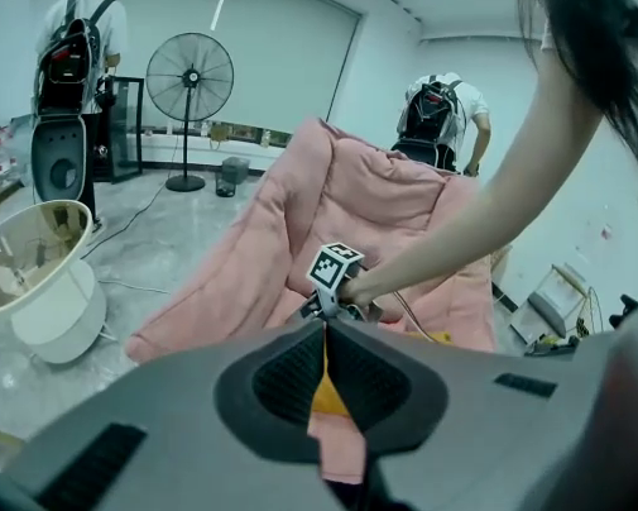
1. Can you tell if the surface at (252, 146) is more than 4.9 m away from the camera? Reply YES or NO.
NO
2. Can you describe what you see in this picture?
I see a gripper in front of a pink padded chair, with someone's arm reaching in to hold a device with black-and-white square markers, and people wearing backpacks in a room with a standing fan.
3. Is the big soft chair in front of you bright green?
No, the big soft chair is pink.
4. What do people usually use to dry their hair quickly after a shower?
A hair dryer
